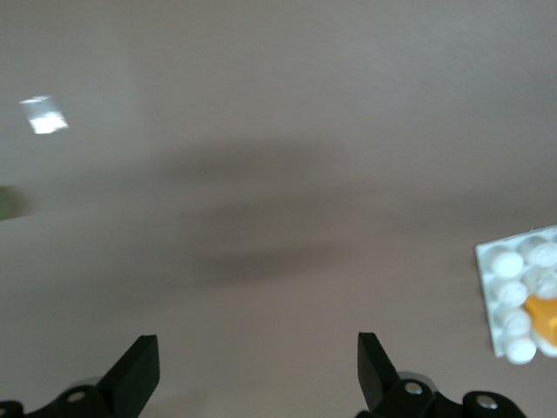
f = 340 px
(1) Checking: how far is the point at x=124, y=183 from my camera right now?
Solution: It's roughly 0.315 m from the lens.
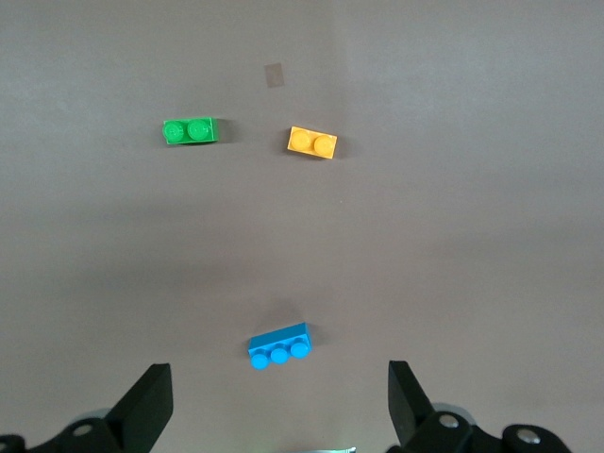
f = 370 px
(2) Checking: how far is the point at x=287, y=21 from my camera right now?
Solution: It's roughly 0.485 m from the lens.
